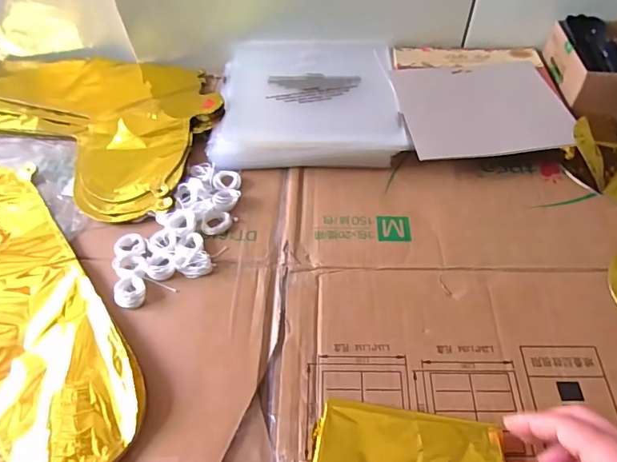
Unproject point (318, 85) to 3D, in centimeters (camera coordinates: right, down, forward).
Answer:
(1.3, -18.6, 57.3)

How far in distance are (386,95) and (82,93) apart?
0.42 meters

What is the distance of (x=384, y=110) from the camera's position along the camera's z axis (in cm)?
53.0

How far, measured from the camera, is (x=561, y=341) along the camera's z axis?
0.38m

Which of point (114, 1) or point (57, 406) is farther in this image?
point (114, 1)

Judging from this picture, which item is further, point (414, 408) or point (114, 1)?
point (114, 1)

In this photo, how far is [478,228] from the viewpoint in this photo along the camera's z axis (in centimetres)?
45.6

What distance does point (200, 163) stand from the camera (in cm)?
51.9

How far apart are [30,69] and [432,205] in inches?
24.51

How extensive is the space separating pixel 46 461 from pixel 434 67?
1.922 ft

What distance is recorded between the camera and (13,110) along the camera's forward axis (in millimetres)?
600

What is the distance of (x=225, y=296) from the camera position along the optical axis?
1.374 ft

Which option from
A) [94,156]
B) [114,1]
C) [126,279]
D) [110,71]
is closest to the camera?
[126,279]

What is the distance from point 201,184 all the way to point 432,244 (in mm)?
252

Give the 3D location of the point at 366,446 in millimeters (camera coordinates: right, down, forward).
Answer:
(43, 159, 329)

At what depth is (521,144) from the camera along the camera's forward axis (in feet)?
1.59

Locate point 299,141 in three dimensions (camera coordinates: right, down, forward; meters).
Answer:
(-0.010, -0.102, 0.511)

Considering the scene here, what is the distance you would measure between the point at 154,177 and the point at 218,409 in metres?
0.26

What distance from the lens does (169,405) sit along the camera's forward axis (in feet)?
1.20

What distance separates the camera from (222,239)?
1.503ft

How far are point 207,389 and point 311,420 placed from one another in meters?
0.09

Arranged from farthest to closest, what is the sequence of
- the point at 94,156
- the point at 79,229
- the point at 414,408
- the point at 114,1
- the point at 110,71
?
the point at 110,71 > the point at 114,1 > the point at 94,156 > the point at 79,229 > the point at 414,408
